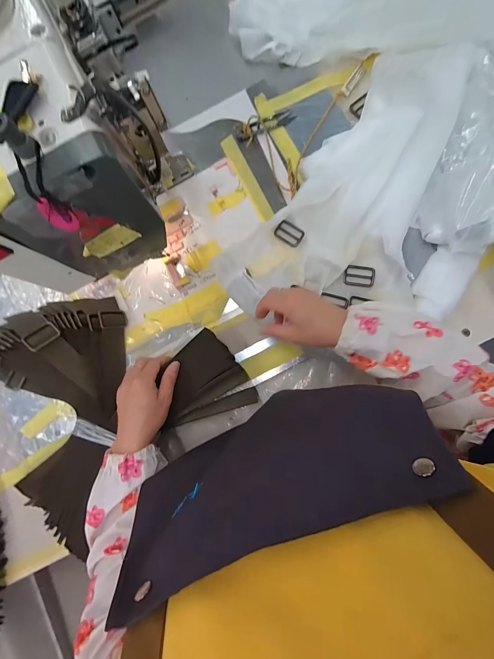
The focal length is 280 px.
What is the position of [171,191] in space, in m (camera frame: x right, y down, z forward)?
(-0.127, -0.233, 0.466)

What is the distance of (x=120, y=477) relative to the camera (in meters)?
0.306

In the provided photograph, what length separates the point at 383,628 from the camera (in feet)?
0.418

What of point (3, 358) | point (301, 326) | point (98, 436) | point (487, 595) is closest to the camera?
point (487, 595)

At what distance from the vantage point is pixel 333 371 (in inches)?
16.40

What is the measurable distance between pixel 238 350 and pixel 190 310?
0.100 metres

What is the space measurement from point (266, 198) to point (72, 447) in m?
0.477

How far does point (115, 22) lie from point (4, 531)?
2.790ft

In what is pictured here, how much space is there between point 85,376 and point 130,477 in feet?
0.539

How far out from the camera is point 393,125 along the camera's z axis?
13.82 inches

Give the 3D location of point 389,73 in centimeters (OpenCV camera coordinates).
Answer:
(18.0, -32.4, 35.0)

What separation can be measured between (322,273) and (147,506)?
0.357m

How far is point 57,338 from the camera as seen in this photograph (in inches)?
16.11

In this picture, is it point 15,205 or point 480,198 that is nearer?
point 15,205

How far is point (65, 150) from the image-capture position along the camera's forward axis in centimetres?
20.3

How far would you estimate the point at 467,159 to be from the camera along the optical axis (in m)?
0.347

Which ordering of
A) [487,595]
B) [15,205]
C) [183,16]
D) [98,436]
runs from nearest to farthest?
1. [487,595]
2. [15,205]
3. [98,436]
4. [183,16]

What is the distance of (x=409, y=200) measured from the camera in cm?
37.2

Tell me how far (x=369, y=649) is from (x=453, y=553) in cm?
6.1

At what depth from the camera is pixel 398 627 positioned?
0.126 meters

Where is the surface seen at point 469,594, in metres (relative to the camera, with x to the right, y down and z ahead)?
(0.104, 0.124, 0.129)

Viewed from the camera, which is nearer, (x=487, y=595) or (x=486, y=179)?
(x=487, y=595)

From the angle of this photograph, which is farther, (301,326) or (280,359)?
(280,359)
